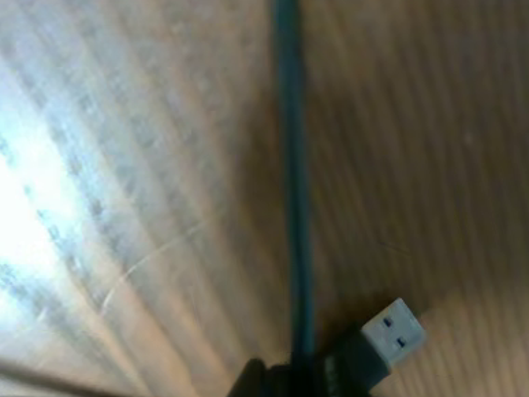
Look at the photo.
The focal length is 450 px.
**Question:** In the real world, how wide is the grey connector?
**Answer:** 1.3 cm.

